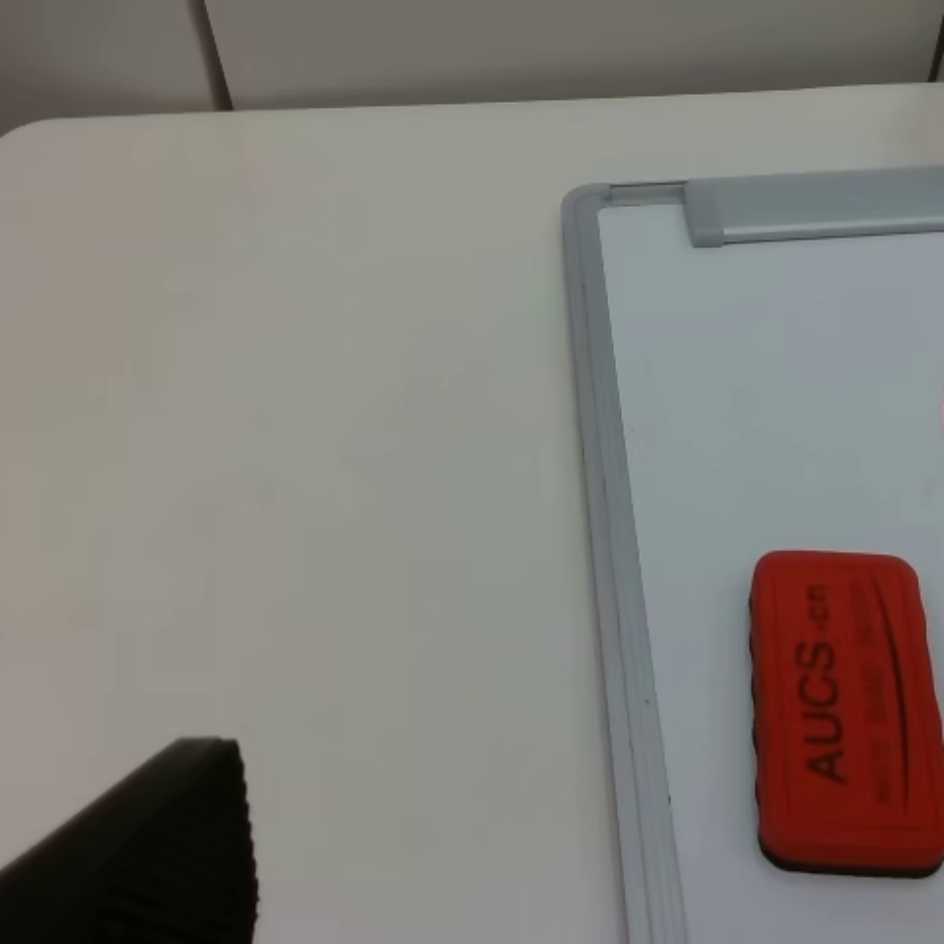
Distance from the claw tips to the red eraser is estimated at twenty-six centimetres.
